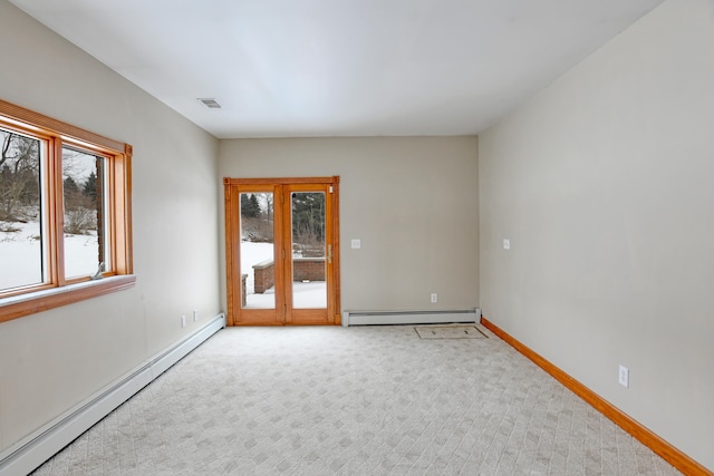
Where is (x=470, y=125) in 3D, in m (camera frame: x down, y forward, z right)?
(-1.43, 4.57, 1.44)

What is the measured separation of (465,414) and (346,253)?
111 inches

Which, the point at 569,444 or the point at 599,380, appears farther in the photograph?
the point at 599,380

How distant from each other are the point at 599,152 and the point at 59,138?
381cm

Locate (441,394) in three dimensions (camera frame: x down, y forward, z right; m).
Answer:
(1.29, 2.97, 0.70)

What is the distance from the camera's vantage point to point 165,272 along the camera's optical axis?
3666 mm

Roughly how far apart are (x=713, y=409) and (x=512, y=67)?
256 centimetres

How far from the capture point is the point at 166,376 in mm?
3420

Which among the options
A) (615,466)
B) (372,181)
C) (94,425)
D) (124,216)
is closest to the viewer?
(615,466)

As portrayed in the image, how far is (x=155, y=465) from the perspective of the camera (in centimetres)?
212

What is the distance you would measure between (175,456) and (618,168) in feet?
11.3

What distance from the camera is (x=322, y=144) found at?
5031 millimetres

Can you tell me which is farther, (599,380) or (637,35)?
(599,380)

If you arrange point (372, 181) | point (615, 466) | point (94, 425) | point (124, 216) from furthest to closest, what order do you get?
point (372, 181)
point (124, 216)
point (94, 425)
point (615, 466)

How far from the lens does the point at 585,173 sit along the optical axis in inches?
112

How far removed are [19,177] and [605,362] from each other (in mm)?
4118

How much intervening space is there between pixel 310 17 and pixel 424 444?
2.75 metres

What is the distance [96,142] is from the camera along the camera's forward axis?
2686 millimetres

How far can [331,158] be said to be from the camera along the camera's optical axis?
5035mm

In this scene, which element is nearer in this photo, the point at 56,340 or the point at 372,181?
the point at 56,340

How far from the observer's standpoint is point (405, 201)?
5.07 meters

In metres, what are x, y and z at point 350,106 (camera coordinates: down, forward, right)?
(-1.38, 3.77, -0.06)

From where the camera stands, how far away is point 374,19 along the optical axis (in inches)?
86.8
